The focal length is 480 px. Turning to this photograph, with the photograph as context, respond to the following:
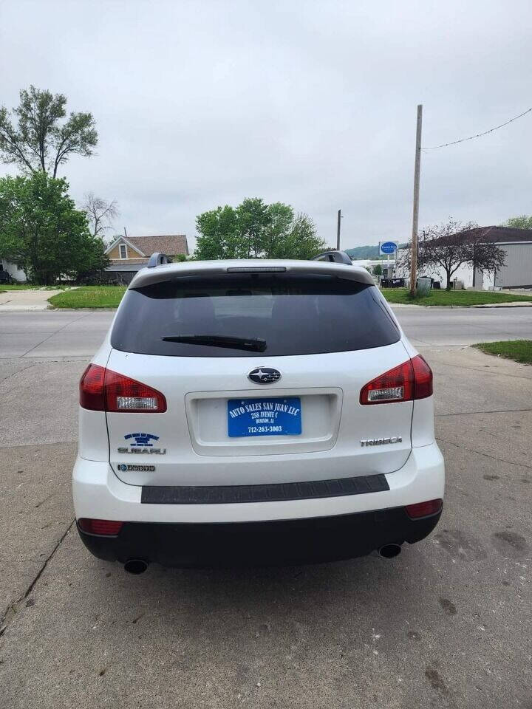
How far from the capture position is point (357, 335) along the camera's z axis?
2.33m

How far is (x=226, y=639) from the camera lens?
223 centimetres

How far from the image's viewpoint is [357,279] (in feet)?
8.43

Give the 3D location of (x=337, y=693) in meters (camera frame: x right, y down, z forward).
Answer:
(0.29, 1.37, 1.94)

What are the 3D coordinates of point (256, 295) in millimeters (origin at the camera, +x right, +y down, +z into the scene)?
(-50, -298, 2424)

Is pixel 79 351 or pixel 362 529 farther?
pixel 79 351

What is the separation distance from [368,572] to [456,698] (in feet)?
2.82

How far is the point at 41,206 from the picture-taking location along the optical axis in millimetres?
41000

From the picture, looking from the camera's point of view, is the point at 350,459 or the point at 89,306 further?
the point at 89,306

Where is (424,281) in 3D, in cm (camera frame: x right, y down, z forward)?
(858, -394, 2617)

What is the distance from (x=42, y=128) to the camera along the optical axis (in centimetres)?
4884

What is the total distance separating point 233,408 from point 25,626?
147cm

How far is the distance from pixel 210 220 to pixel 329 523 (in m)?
67.3

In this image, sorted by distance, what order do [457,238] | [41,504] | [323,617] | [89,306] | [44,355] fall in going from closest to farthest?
[323,617] → [41,504] → [44,355] → [89,306] → [457,238]

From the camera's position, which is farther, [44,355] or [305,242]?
[305,242]

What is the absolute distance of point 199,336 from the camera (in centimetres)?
225

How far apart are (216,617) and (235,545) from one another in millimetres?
575

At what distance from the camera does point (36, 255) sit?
1629 inches

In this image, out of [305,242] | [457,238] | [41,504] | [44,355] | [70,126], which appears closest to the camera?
[41,504]

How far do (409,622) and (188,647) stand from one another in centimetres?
106

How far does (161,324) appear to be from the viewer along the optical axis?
2.31 metres

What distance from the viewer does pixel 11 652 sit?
2.15 metres

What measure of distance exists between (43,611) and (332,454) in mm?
1651
